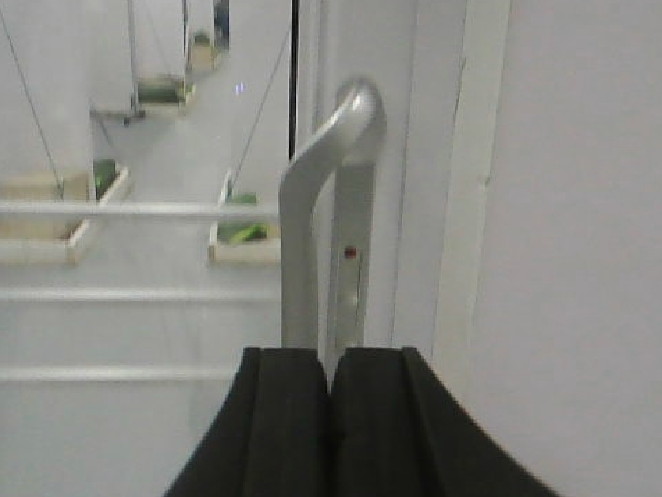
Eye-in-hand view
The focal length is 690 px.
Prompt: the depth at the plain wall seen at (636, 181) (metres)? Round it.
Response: 0.48 m

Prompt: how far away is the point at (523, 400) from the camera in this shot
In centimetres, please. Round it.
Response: 56 cm

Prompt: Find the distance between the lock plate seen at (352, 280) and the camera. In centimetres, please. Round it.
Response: 50 cm

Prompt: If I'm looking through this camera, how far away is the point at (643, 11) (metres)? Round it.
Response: 0.45 m

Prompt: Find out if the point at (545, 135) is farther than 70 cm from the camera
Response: no

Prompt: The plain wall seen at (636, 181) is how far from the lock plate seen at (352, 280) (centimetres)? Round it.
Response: 21 cm

